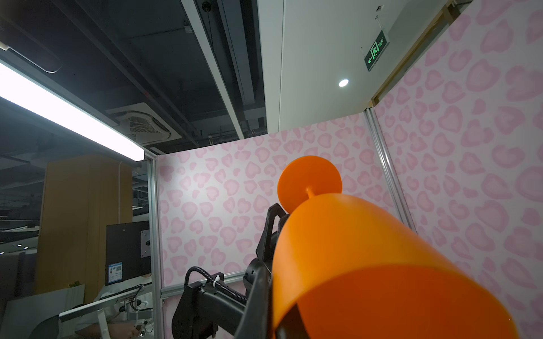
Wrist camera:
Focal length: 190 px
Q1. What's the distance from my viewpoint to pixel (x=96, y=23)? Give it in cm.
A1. 155.9 cm.

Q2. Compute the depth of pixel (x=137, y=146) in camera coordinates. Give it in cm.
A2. Roughly 71.1 cm from the viewpoint.

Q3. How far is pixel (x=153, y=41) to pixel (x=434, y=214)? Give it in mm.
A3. I'd say 3055 mm.

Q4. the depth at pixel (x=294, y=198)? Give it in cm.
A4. I'd estimate 21.9 cm.

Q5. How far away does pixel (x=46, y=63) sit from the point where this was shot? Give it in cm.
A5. Close to 33.9 cm.

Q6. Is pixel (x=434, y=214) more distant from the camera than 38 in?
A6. no

